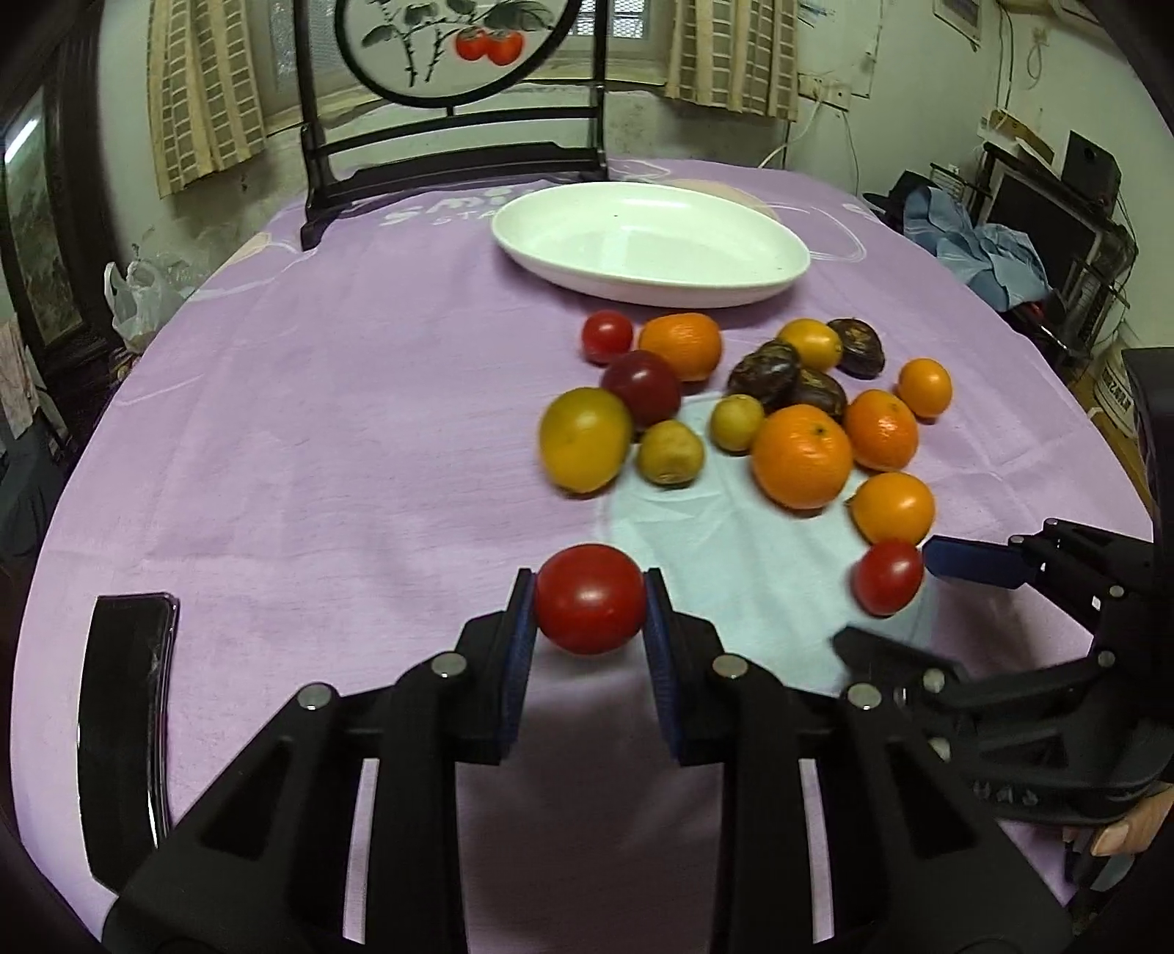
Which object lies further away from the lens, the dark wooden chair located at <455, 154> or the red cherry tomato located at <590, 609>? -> The dark wooden chair.
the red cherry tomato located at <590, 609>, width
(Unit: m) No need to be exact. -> 0.03 metres.
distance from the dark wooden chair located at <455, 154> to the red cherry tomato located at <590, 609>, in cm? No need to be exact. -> 54 centimetres.
